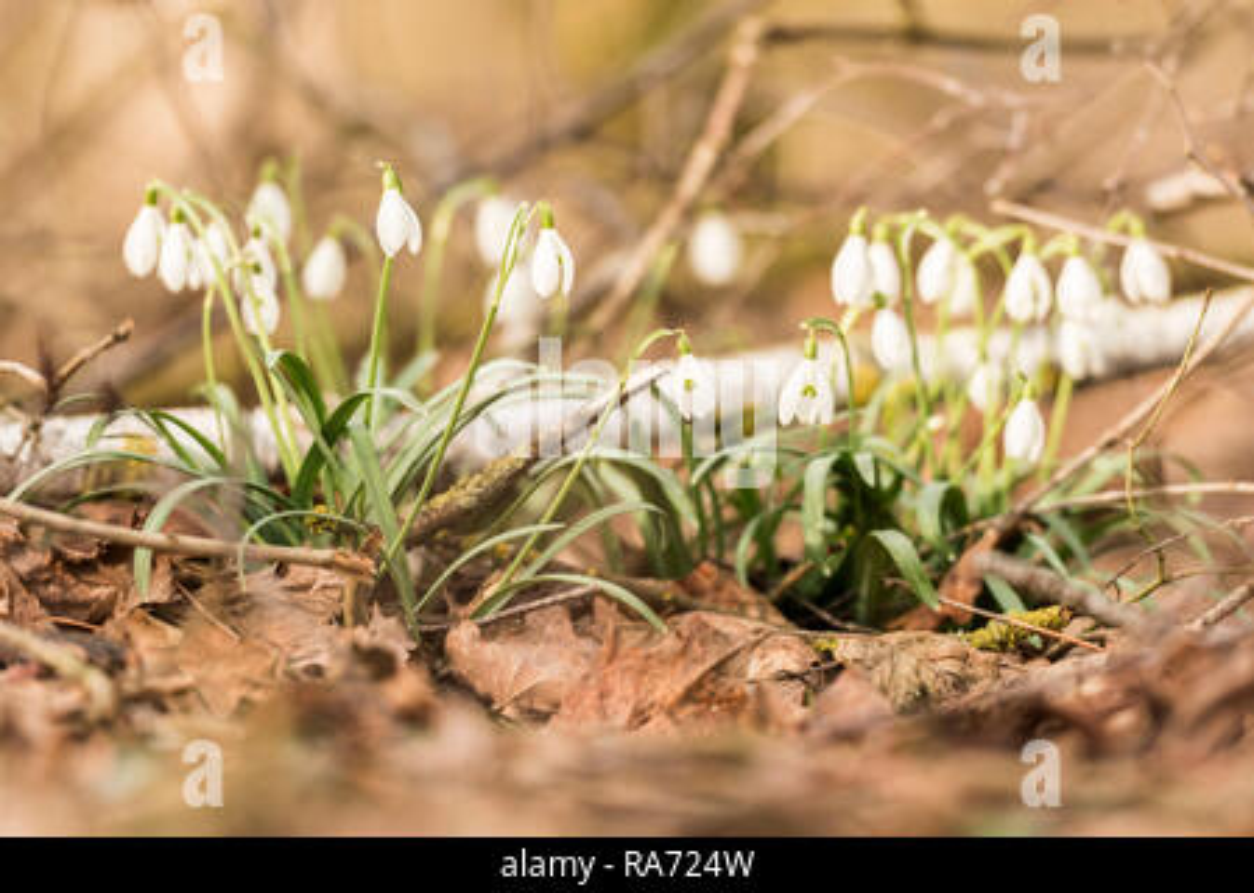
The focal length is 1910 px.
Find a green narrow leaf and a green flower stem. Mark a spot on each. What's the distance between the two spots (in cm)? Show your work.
Green narrow leaf: pixel (909, 565), depth ≈ 58.7 cm
Green flower stem: pixel (465, 380), depth ≈ 56.6 cm
Offset in the image plane ≈ 14.6 cm
Depth offset = 58.7 - 56.6 = 2.1 cm
Straight-line distance = √(offset in the image plane² + depth offset²) = √(14.6² + 2.1²) = 14.8 cm
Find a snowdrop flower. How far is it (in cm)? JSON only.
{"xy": [808, 389], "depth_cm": 59.3}
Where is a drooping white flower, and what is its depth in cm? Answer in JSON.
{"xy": [143, 241], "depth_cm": 62.3}
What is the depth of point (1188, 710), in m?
0.470
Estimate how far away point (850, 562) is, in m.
0.636
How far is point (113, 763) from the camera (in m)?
0.463
